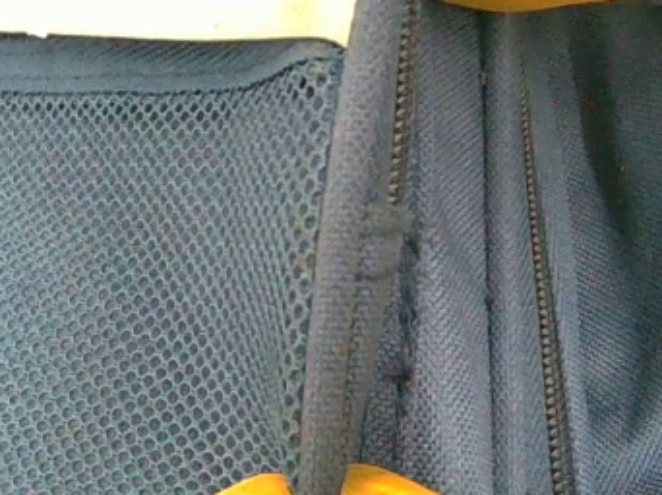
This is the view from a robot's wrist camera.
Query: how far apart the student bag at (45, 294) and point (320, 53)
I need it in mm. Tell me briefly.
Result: I'd say 54 millimetres.
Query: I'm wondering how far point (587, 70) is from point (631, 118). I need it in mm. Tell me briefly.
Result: Around 11 millimetres.
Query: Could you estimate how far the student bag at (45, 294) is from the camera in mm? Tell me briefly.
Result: The camera is 110 millimetres from the student bag at (45, 294).
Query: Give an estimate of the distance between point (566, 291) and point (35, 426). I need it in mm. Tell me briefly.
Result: 82 millimetres or so.
